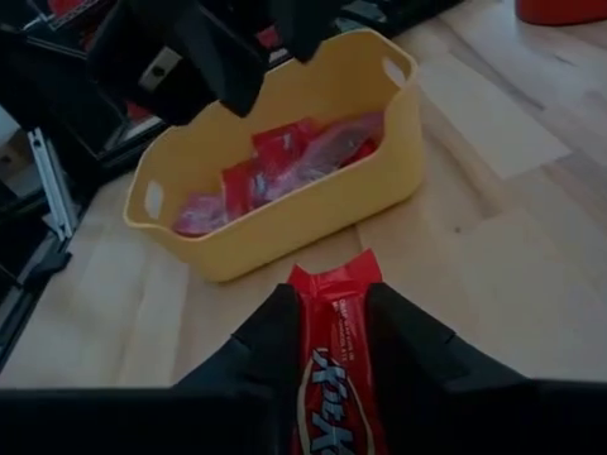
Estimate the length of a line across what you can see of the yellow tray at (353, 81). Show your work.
Real size ≈ 17.9 cm
Edge pixels: (143, 230), (416, 94)
Apparent size = √((416 - 143)² + (230 - 94)²) = 305 px
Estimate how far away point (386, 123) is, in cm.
22.4
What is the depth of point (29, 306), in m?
0.42
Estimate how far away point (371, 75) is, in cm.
32.5
